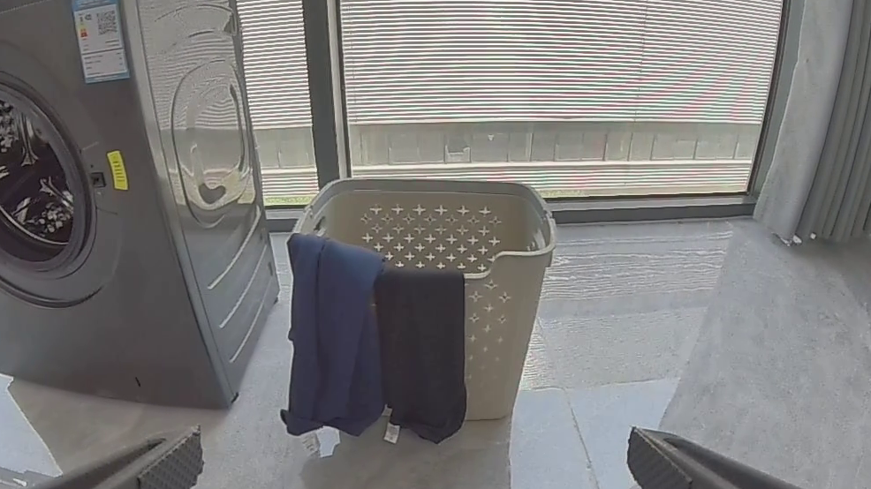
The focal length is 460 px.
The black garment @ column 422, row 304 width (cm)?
11.9 centimetres

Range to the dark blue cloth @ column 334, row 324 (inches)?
23.3 inches

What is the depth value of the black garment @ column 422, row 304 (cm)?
60.6 centimetres

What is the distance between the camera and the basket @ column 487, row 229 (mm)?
839 millimetres

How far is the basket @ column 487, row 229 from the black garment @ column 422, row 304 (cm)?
28.1 centimetres

